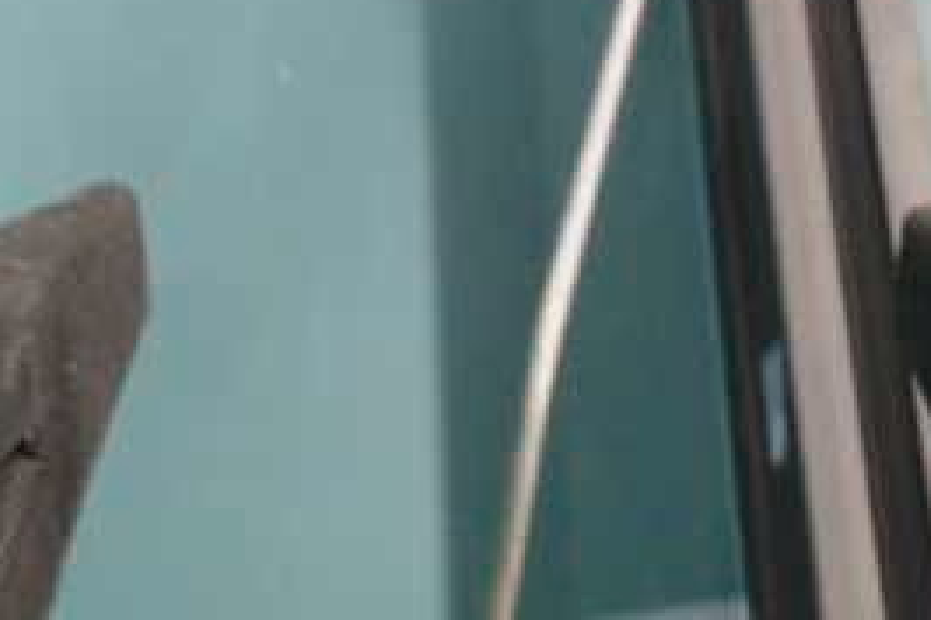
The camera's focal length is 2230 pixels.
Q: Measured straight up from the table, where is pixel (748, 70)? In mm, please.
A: 33 mm
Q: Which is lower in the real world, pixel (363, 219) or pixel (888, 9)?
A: pixel (363, 219)
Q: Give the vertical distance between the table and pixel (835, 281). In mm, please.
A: 37 mm
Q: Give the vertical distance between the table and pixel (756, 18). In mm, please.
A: 36 mm
